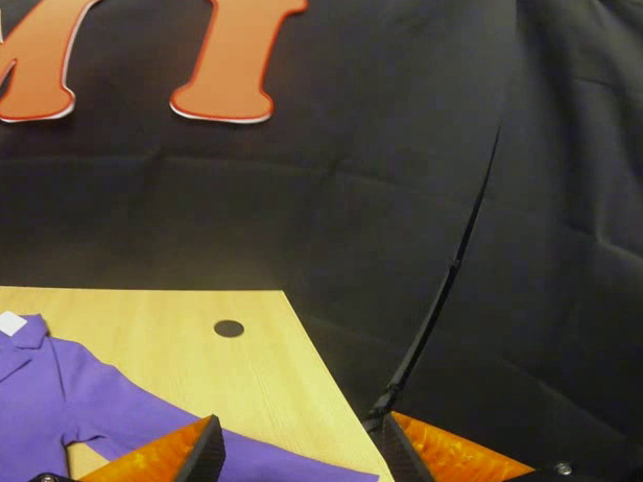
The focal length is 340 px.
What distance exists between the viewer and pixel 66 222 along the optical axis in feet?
1.561

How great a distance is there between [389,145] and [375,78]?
14.7 cm

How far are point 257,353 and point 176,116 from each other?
46.0 cm

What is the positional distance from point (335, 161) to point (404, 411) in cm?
78.7

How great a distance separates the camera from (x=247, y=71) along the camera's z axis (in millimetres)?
455

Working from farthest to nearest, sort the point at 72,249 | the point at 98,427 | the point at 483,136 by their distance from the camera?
the point at 483,136 → the point at 72,249 → the point at 98,427

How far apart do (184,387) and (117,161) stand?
418mm

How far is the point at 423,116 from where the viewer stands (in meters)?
0.580

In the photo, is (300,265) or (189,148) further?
(300,265)

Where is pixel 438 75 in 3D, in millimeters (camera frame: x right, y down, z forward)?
(228, -364, 541)

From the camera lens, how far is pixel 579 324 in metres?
0.484

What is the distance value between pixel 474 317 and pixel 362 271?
281mm

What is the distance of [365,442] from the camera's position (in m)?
0.358

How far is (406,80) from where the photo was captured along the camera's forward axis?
1.770 ft

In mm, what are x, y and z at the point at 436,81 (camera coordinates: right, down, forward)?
(223, -350, 548)

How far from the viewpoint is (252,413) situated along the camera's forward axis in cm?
38.1

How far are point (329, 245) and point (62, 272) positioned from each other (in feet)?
1.843

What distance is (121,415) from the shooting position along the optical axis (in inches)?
12.17

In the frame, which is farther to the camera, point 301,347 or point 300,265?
point 300,265

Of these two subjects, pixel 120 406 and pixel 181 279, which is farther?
pixel 181 279

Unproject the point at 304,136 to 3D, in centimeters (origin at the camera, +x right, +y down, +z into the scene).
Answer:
(-2.7, -20.6, 55.0)

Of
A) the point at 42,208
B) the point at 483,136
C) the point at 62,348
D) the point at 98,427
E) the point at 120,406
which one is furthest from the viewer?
the point at 483,136

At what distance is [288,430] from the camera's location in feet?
1.189
